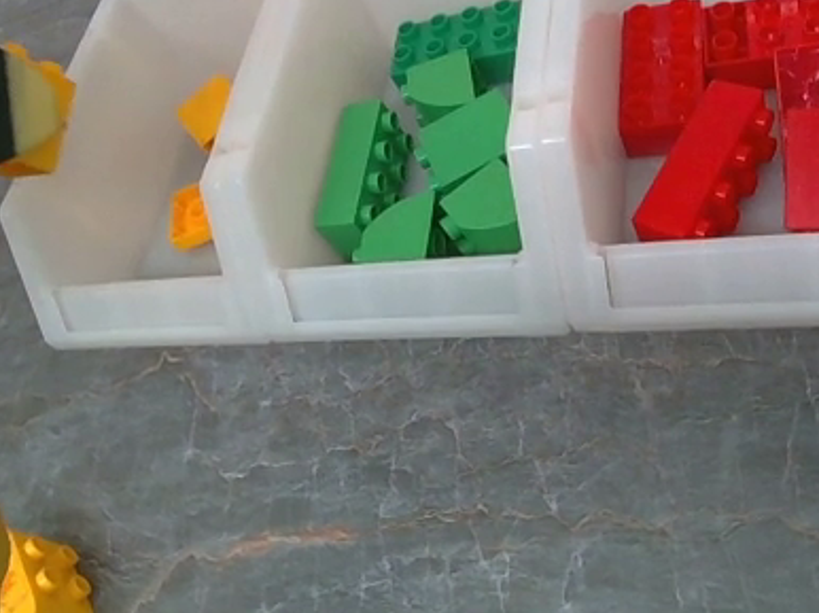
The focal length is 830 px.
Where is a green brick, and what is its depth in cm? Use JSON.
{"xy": [366, 172], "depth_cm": 34.0}
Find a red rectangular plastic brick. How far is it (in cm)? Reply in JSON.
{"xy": [724, 145], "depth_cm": 27.8}
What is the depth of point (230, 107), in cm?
32.5
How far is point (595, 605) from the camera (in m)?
0.253
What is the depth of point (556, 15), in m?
0.278
